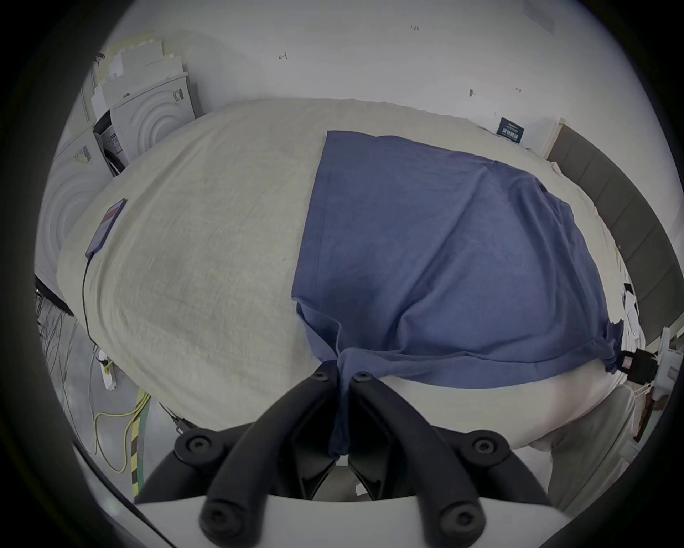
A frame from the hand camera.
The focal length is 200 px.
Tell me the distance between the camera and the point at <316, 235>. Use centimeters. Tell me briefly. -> I'd say 21.4 cm.
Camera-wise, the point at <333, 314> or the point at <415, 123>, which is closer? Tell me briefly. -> The point at <333, 314>, it seems.
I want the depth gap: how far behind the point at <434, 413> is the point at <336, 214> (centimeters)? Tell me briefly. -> About 10.5 cm.
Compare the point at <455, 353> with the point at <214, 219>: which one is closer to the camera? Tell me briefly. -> The point at <455, 353>, by the look of it.
